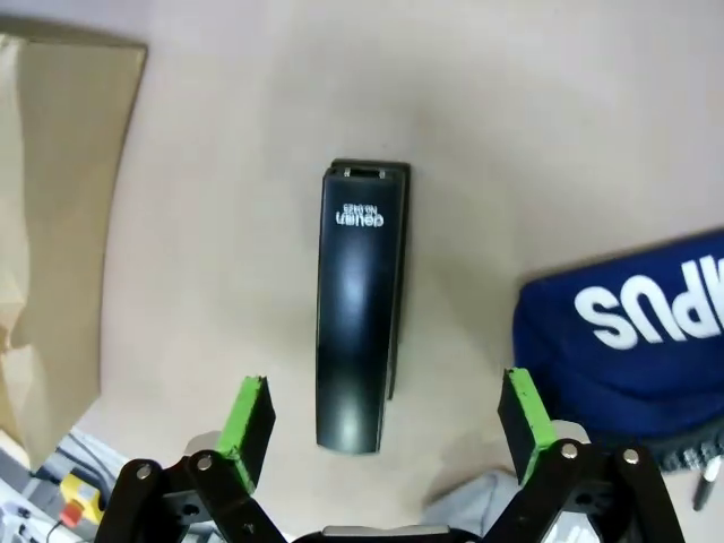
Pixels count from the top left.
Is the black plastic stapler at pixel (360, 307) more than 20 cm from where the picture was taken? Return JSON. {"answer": false}
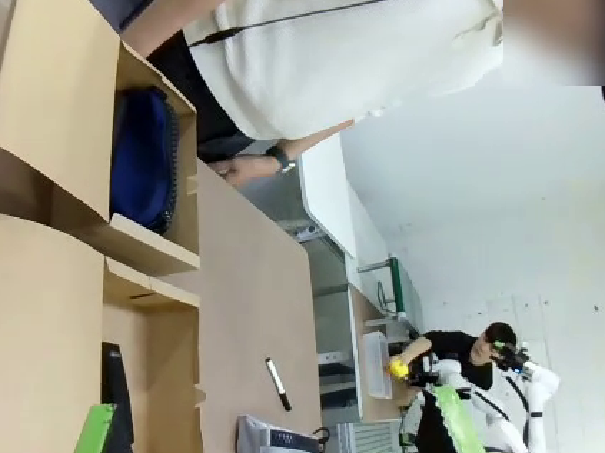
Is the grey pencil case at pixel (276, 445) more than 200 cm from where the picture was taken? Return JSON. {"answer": false}
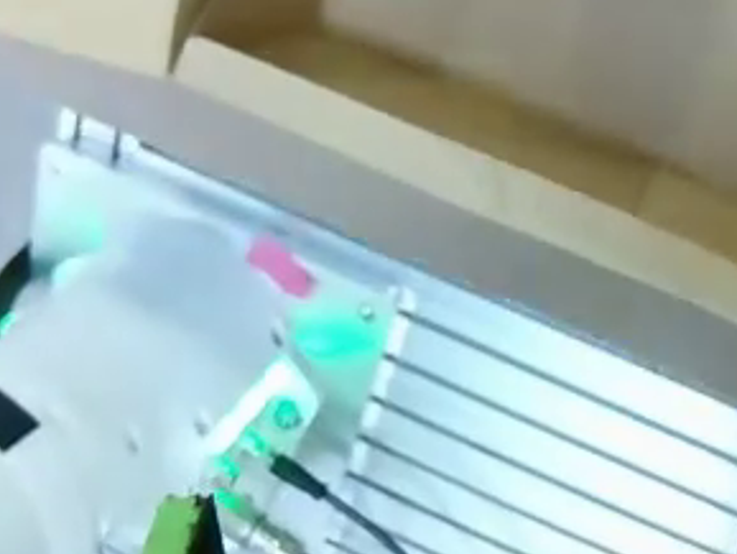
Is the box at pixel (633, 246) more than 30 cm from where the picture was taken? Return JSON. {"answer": false}
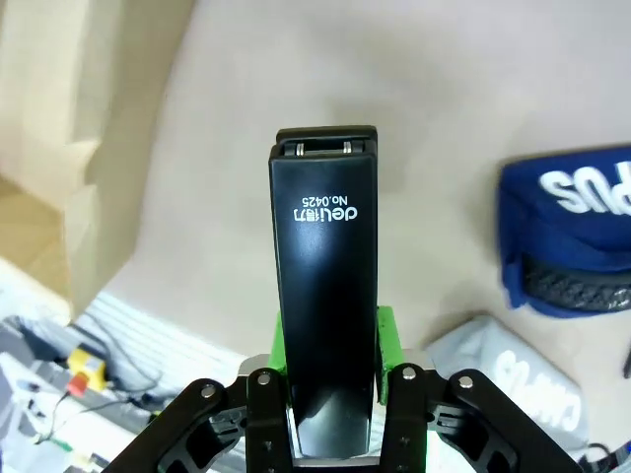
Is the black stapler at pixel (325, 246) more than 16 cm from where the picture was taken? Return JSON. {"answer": false}
